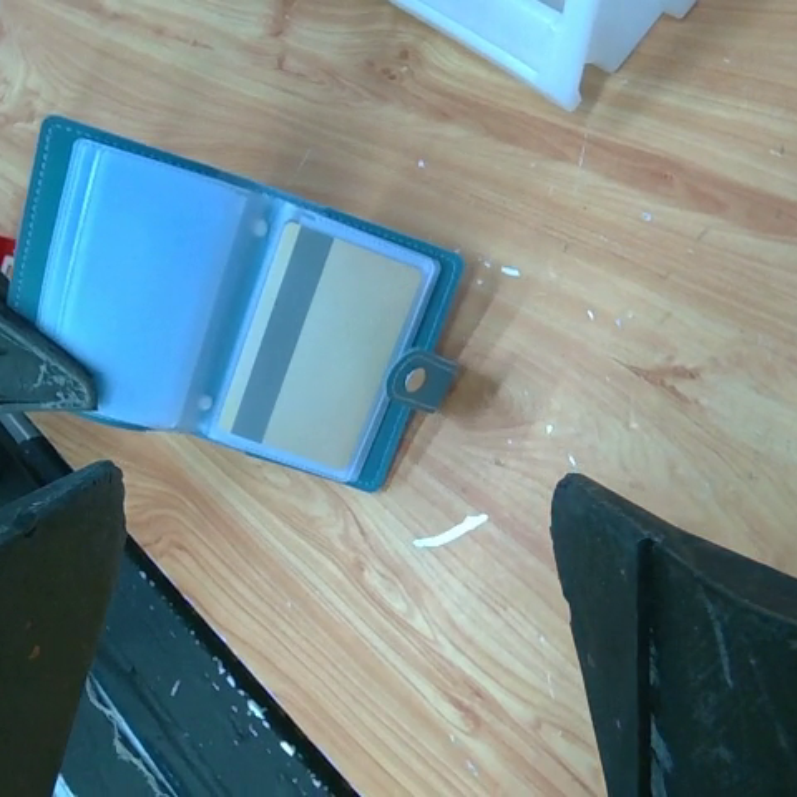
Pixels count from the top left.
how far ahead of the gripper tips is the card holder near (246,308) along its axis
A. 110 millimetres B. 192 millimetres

A.

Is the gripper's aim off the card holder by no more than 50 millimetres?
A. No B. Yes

A.

